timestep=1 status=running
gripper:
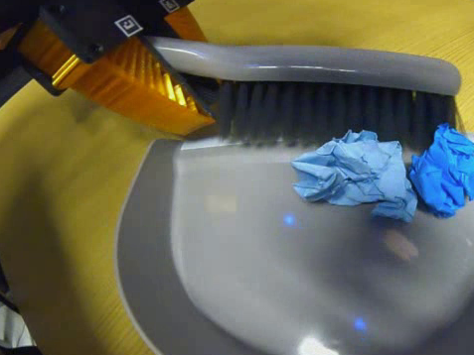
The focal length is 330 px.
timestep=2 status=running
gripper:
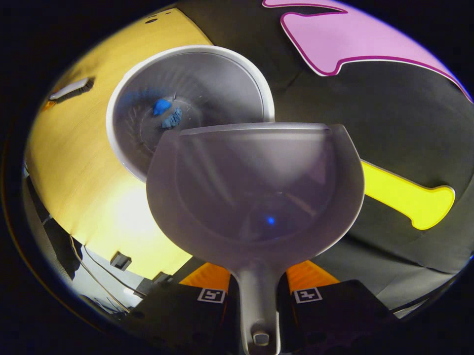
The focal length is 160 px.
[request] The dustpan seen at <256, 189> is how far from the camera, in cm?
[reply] 16.3 cm
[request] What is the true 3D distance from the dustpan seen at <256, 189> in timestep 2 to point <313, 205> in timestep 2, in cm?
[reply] 6.3 cm
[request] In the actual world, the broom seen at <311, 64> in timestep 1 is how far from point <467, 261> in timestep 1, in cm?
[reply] 14.2 cm
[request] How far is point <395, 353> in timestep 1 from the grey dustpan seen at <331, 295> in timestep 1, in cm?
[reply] 4.6 cm
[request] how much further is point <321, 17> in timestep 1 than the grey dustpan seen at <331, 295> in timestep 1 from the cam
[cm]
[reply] 19.2 cm
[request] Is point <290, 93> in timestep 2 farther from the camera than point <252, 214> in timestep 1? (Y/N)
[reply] Y
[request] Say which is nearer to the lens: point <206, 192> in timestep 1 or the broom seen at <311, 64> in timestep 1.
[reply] The broom seen at <311, 64> in timestep 1
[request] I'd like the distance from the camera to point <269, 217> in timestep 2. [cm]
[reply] 15.0 cm
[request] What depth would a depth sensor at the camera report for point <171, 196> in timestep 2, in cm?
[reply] 14.9 cm
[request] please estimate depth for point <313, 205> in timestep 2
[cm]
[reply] 14.4 cm
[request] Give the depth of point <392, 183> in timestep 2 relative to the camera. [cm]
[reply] 16.6 cm
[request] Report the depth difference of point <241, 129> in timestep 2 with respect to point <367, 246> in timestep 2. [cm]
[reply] -17.1 cm
